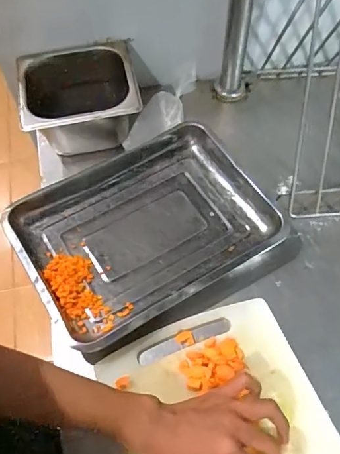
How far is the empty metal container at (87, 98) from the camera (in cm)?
66.9
